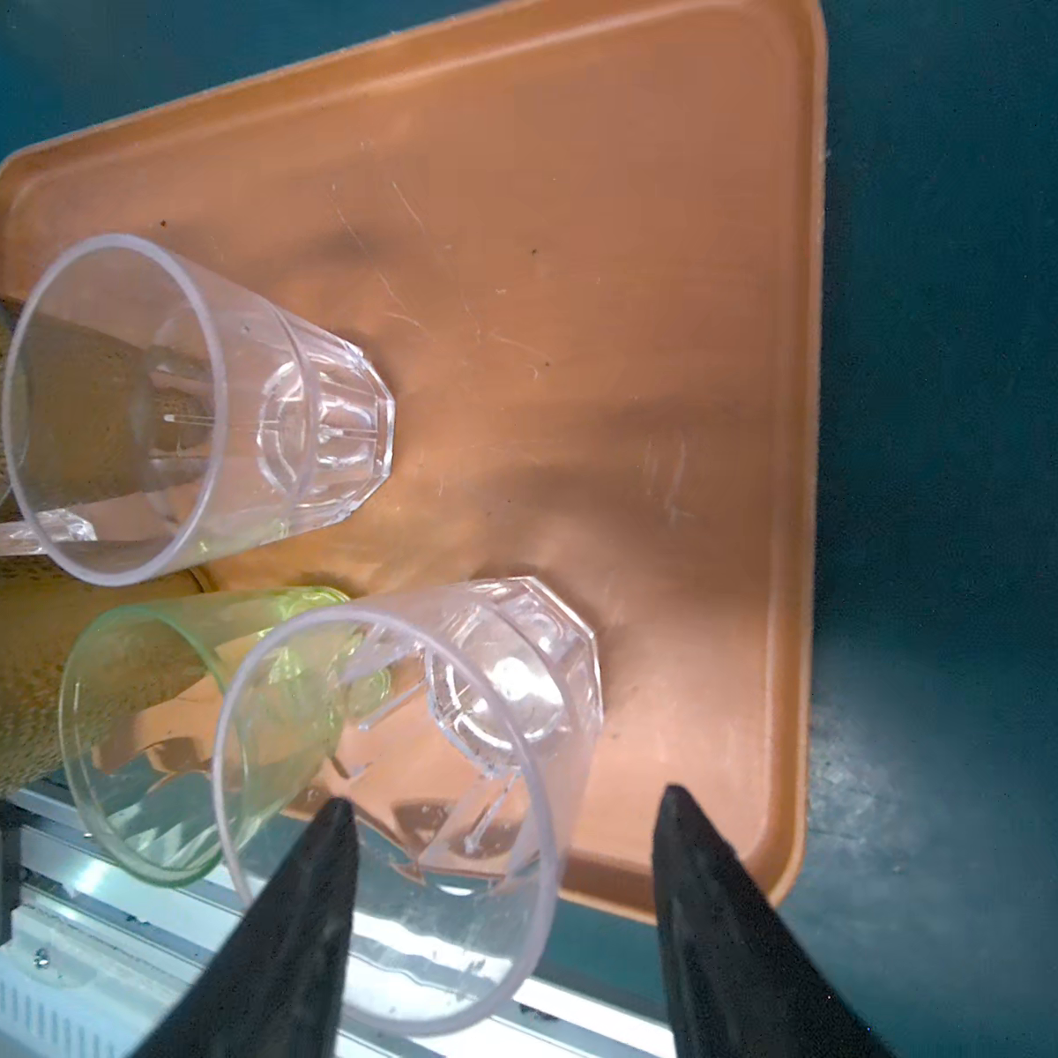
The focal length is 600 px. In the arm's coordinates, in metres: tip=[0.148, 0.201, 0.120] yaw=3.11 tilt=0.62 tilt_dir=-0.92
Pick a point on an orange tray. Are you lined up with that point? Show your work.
Orange tray: pixel (524, 192)
Going straight down, the gripper lands at: (619, 652)
Offset right in the picture ≈ -0.032 m
Offset up in the picture ≈ 0.144 m
Picture right, in the arm's axes = (cos(yaw), sin(yaw)) = (cos(3.11), sin(3.11)) = (-1.000, 0.032)
Picture up, in the arm's axes = (-sin(yaw), cos(yaw)) = (-0.032, -1.000)
Move = offset right × picture right + offset up × picture up = -0.032 × (-1.000, 0.032) + 0.144 × (-0.032, -1.000) = (0.027, -0.145) m
New position = tip + move = (0.148, 0.201) + (0.027, -0.145) = (0.175, 0.056) m
Distance to move = √(0.027² + (-0.145)²) = 0.147 m
Lined up (within 0.02 m)? 0.147 ≥ 0.02, so no
